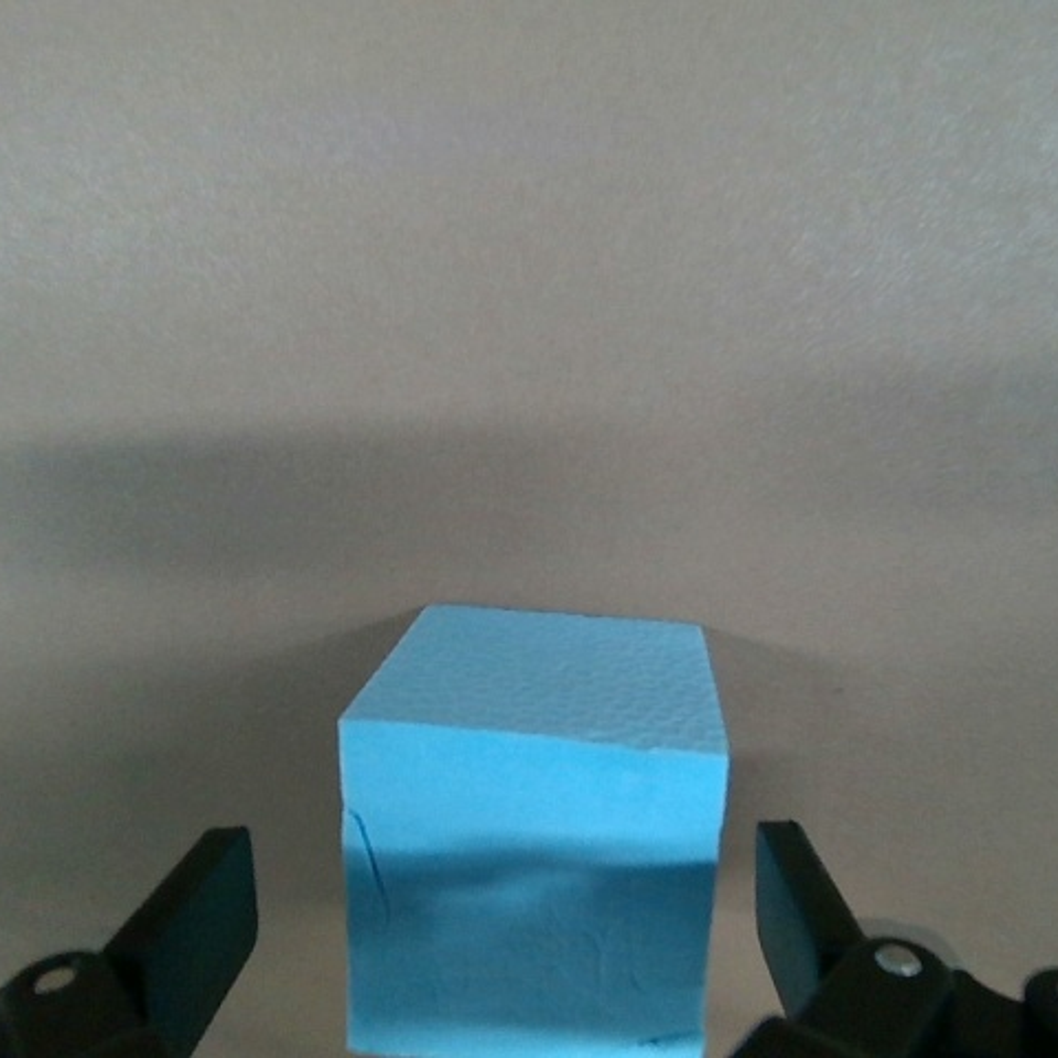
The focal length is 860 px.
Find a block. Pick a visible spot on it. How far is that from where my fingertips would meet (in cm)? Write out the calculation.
Where the fingertips would meet: at (507, 843), depth ≈ 16.4 cm
Block: at (536, 759), depth ≈ 12.5 cm
Ahead = object depth − fingertip depth = 12.5 − 16.4 = -3.9 cm
Right of the fingertips ≈ 0.7 cm
Down from the fingertips ≈ -2.7 cm
Straight-line distance = √(ahead² + right² + down²) = √((-3.9)² + 0.7² + (-2.7)²) = 4.8 cm
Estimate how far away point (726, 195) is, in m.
0.161
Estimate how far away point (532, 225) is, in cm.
16.4
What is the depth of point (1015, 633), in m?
0.175
